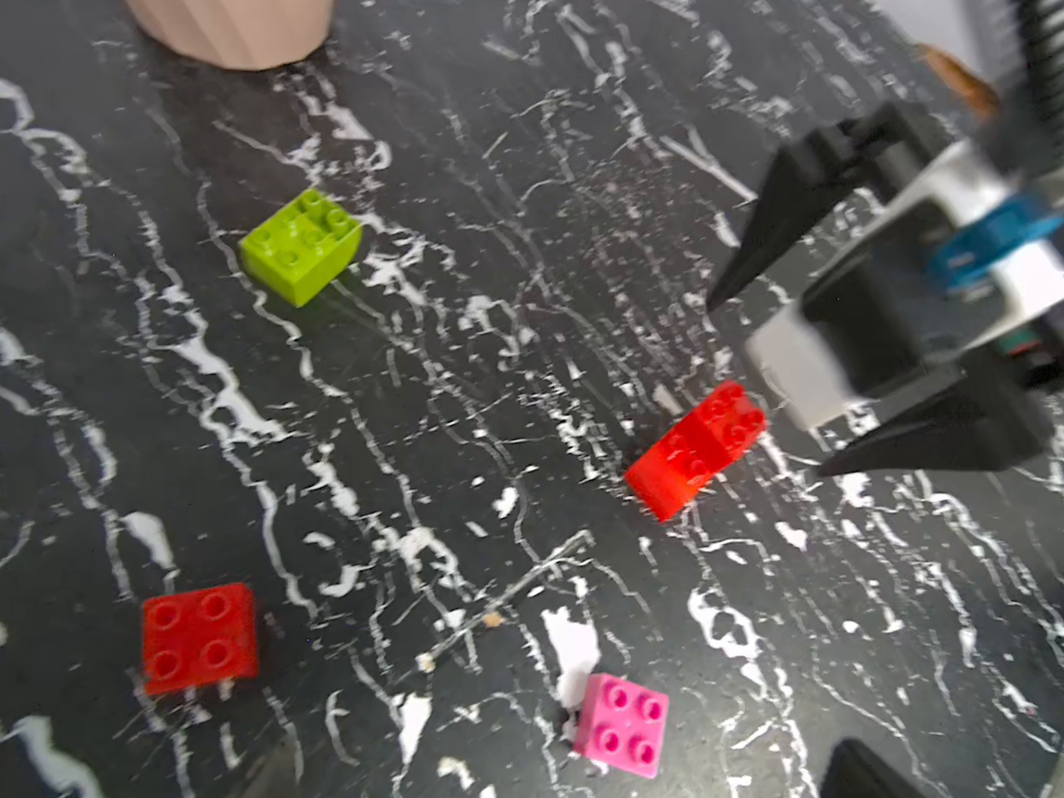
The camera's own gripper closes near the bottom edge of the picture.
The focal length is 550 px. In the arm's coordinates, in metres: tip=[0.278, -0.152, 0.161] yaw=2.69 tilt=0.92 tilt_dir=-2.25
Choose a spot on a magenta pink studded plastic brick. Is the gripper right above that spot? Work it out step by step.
Magenta pink studded plastic brick: at (620, 724)
Where the gripper would land: (460, 742)
Error right in the image ≈ 0.064 m
Error up in the image ≈ 0.006 m
Image right, in the arm's axes = (cos(yaw), sin(yaw)) = (cos(2.69), sin(2.69)) = (-0.900, 0.436)
Image up, in the arm's axes = (-sin(yaw), cos(yaw)) = (-0.436, -0.900)
Move = error right * image right + error up * image up = 0.064 * (-0.900, 0.436) + 0.006 * (-0.436, -0.900) = (-0.060, 0.023) m
Goal = tip + move = (0.278, -0.152) + (-0.060, 0.023) = (0.218, -0.129) m
Length of the move = sqrt((-0.060)^2 + 0.023^2) = 0.064 m
Lined up (within 0.02 m)? 0.064 >= 0.02, so no
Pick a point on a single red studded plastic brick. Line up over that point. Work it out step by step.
Single red studded plastic brick: at (200, 638)
Where the gripper would land: (460, 742)
Error right in the image ≈ -0.099 m
Error up in the image ≈ 0.034 m
Image right, in the arm's axes = (cos(yaw), sin(yaw)) = (cos(2.69), sin(2.69)) = (-0.900, 0.436)
Image up, in the arm's axes = (-sin(yaw), cos(yaw)) = (-0.436, -0.900)
Move = error right * image right + error up * image up = -0.099 * (-0.900, 0.436) + 0.034 * (-0.436, -0.900) = (0.074, -0.074) m
Goal = tip + move = (0.278, -0.152) + (0.074, -0.074) = (0.352, -0.226) m
Length of the move = sqrt(0.074^2 + (-0.074)^2) = 0.105 m
Lined up before the move (within 0.02 m)? 0.105 >= 0.02, so no
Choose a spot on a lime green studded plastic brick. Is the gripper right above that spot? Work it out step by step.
Lime green studded plastic brick: at (302, 246)
Where the gripper would land: (460, 742)
Error right in the image ≈ -0.093 m
Error up in the image ≈ 0.205 m
Image right, in the arm's axes = (cos(yaw), sin(yaw)) = (cos(2.69), sin(2.69)) = (-0.900, 0.436)
Image up, in the arm's axes = (-sin(yaw), cos(yaw)) = (-0.436, -0.900)
Move = error right * image right + error up * image up = -0.093 * (-0.900, 0.436) + 0.205 * (-0.436, -0.900) = (-0.006, -0.225) m
Goal = tip + move = (0.278, -0.152) + (-0.006, -0.225) = (0.272, -0.377) m
Length of the move = sqrt((-0.006)^2 + (-0.225)^2) = 0.225 m
Lined up (within 0.02 m)? 0.225 >= 0.02, so no
